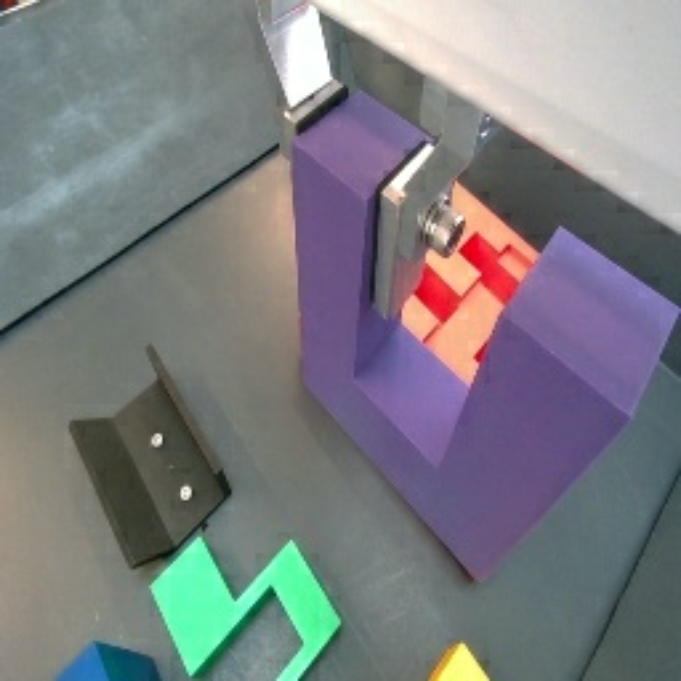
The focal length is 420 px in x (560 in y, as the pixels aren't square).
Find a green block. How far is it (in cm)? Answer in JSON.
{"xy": [200, 610], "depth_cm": 31.1}
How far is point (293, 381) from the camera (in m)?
0.427
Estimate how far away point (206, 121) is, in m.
0.530
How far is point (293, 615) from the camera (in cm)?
31.1
